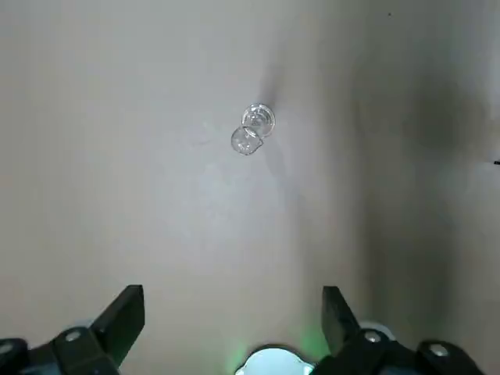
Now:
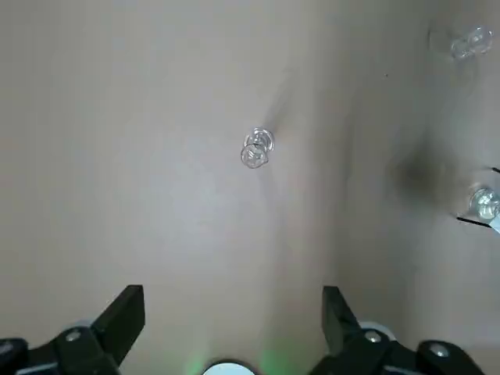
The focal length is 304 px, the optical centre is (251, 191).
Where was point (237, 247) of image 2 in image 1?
[255, 234]
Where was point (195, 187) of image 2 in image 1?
[200, 179]
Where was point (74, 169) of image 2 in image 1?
[75, 181]
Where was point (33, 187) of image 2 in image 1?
[41, 205]
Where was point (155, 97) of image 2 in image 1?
[139, 91]
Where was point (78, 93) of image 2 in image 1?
[61, 102]
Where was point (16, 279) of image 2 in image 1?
[47, 295]
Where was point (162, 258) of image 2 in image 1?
[181, 256]
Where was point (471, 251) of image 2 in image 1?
out of view
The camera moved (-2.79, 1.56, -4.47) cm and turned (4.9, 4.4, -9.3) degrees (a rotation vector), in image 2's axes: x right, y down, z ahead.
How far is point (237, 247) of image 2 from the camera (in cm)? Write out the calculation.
Match in image 1: (255, 234)
Lens distortion: small
With the camera's turn undone = (255, 234) rotated by (-4.9, -4.4, 9.3) degrees = (222, 259)
Parallax in x = 222 - 237 = -15 px
Pixels from centre = 222 - 251 = -29 px
Depth = (focal length * move right - pixels from centre * move ahead) / parallax = (304 * (-2.79) - (-29) * (-4.47)) / (-15) = (-848.16 - 129.63) / (-15) = -977.79 / (-15) = 65.2 cm
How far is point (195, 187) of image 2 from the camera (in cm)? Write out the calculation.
Match in image 1: (200, 179)
Lens distortion: small
With the camera's turn undone = (200, 179) rotated by (-4.9, -4.4, 9.3) degrees = (176, 195)
Parallax in x = 176 - 195 = -19 px
Pixels from centre = 176 - 251 = -75 px
Depth = (focal length * move right - pixels from centre * move ahead) / parallax = (304 * (-2.79) - (-75) * (-4.47)) / (-19) = (-848.16 - 335.25) / (-19) = -1183.41 / (-19) = 62.3 cm
